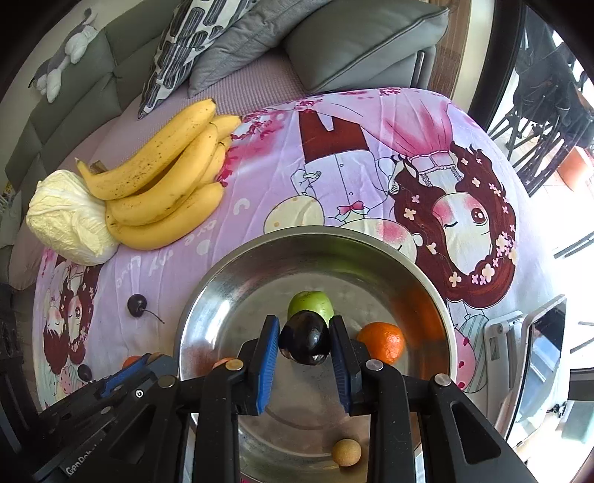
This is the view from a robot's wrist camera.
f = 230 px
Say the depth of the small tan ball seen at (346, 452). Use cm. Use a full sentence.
Measured from the camera, the small tan ball seen at (346, 452) is 13.2 centimeters away.
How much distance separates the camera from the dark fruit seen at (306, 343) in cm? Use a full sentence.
The range from the camera to the dark fruit seen at (306, 343) is 10.8 centimeters.
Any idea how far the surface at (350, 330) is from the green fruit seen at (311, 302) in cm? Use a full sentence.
The vector from the surface at (350, 330) to the green fruit seen at (311, 302) has a length of 4.8 centimeters.
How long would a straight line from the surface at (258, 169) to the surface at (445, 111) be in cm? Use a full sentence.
The segment joining the surface at (258, 169) and the surface at (445, 111) has a length of 30.5 centimeters.
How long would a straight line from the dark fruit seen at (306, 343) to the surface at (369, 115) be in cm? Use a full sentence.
The dark fruit seen at (306, 343) and the surface at (369, 115) sit about 30.4 centimeters from each other.
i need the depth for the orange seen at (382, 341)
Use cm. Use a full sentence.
Seen from the camera, the orange seen at (382, 341) lies at a depth of 14.8 centimeters.
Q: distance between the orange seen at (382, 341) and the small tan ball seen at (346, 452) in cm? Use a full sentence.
The distance of the orange seen at (382, 341) from the small tan ball seen at (346, 452) is about 10.0 centimeters.
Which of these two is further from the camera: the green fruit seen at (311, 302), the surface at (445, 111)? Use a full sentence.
Out of the green fruit seen at (311, 302) and the surface at (445, 111), the one further from the camera is the surface at (445, 111).
